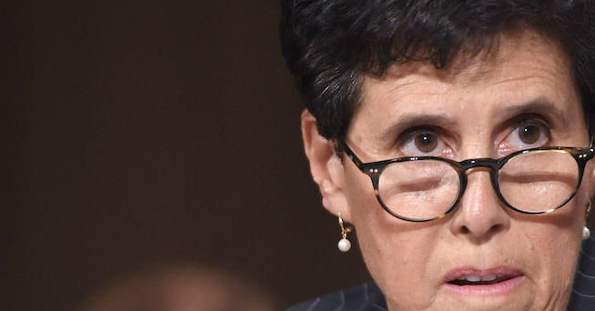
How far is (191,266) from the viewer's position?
6.38 meters

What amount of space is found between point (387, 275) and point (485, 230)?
257 mm

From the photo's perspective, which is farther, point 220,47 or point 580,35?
point 220,47

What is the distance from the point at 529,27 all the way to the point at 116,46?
12.4 feet

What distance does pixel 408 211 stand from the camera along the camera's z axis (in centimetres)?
285

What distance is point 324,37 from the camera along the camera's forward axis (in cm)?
296

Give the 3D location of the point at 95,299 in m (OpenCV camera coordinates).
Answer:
(-0.61, 0.44, 6.25)

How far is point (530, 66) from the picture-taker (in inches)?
109

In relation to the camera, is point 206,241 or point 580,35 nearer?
point 580,35

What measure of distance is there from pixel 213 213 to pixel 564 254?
145 inches

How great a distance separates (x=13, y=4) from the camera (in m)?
6.28

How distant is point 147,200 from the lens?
6446 millimetres

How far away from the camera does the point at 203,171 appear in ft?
21.3

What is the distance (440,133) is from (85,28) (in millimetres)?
3698

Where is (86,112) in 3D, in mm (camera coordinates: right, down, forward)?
(-654, -134, 6399)

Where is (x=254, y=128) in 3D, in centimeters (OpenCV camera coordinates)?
(-14, -9, 653)

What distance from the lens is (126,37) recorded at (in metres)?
6.44

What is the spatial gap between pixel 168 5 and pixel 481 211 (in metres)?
3.83

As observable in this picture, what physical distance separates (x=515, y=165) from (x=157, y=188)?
3753 millimetres

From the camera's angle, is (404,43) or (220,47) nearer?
(404,43)

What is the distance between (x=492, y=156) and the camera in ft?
9.12
